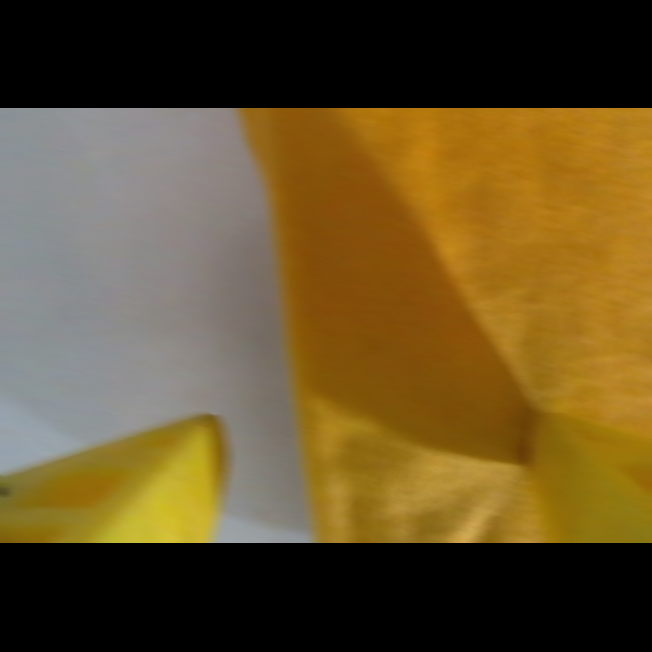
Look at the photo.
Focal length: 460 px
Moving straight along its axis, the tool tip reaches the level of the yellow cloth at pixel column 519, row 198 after 0.023 m.
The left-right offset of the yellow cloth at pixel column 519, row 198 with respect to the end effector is 0.030 m to the right.
